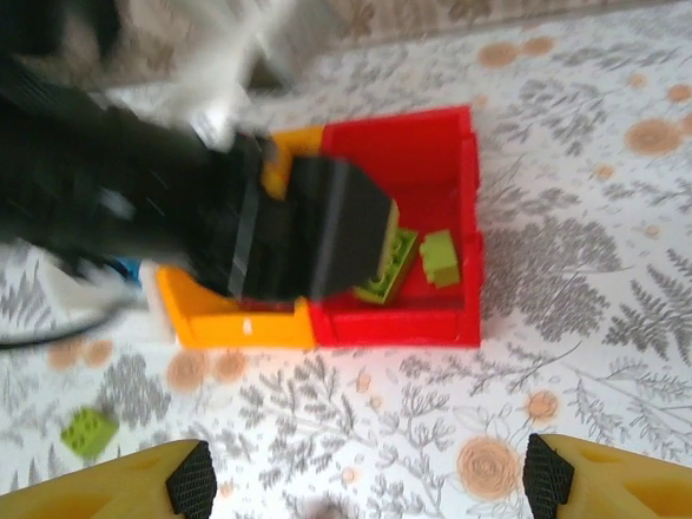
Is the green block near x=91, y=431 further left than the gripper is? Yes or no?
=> Yes
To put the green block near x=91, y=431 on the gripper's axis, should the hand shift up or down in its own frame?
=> Down
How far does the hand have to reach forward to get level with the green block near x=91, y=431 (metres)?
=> 0.221 metres
